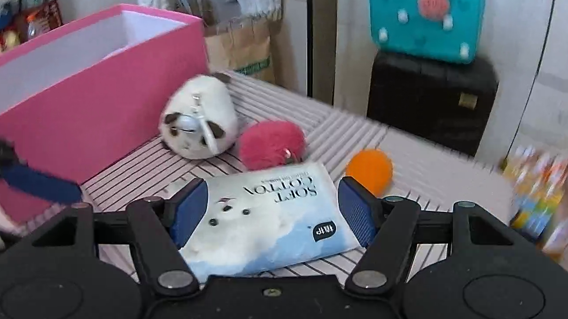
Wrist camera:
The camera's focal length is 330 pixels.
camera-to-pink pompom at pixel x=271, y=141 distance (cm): 27.6
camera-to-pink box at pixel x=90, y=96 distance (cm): 26.1
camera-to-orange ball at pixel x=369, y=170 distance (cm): 24.6
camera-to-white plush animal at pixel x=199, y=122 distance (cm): 26.7
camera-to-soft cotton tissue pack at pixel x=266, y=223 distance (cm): 22.0
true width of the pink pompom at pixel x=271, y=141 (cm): 5.9
